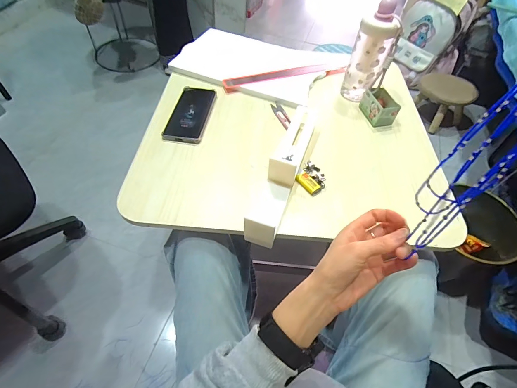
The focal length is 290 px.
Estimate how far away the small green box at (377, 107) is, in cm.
62.8
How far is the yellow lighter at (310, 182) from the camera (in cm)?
51.6
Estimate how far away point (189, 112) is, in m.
0.605
